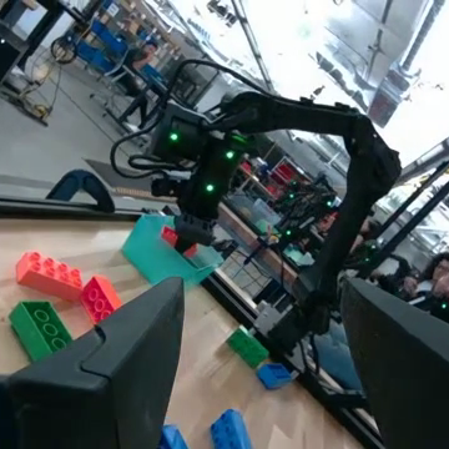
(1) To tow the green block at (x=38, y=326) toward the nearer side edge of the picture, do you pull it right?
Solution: No
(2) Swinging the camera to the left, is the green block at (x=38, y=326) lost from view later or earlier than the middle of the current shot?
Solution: Later
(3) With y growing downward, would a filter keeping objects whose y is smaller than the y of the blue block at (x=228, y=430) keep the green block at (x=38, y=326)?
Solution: Yes
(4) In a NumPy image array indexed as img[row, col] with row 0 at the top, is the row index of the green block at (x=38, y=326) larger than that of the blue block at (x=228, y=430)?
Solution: No
